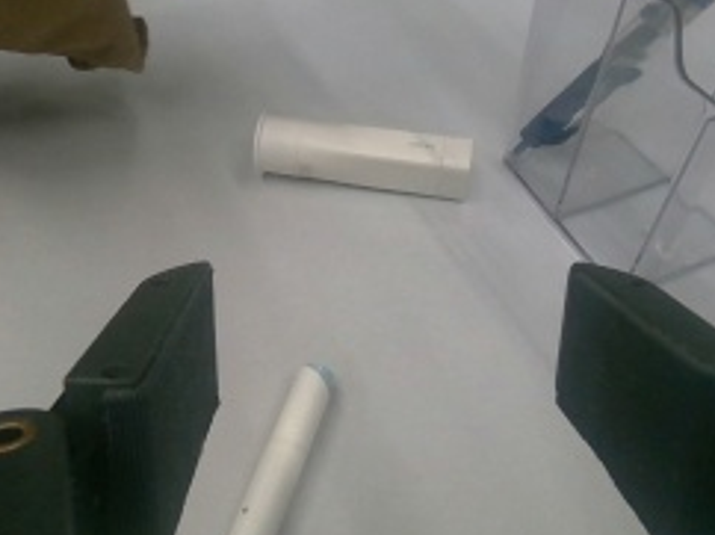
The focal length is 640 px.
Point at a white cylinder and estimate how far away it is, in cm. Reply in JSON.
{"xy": [385, 158], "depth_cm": 25.8}
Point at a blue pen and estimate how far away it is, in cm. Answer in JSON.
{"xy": [551, 128], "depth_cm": 23.8}
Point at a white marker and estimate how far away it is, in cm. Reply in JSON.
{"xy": [273, 483], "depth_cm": 18.6}
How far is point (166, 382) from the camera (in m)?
0.076
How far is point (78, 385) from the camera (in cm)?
6.9
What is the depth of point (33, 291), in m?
0.248
